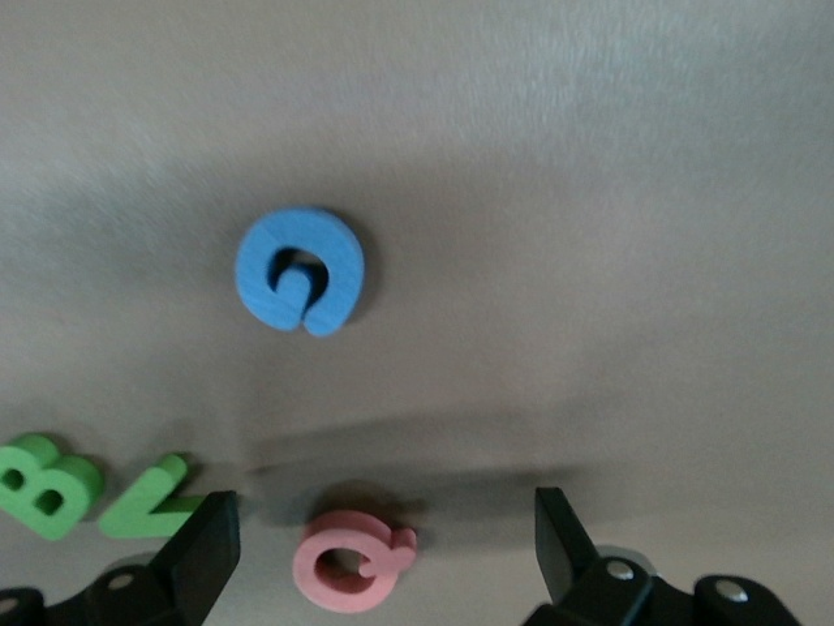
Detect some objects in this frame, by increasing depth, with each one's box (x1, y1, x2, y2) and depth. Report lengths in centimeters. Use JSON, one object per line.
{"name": "blue foam letter", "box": [236, 206, 364, 336], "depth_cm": 12.8}
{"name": "green foam letter", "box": [99, 454, 203, 539], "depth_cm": 14.6}
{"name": "pink foam letter", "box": [293, 510, 417, 613], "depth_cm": 14.9}
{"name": "green foam letter", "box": [0, 434, 104, 540], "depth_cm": 14.9}

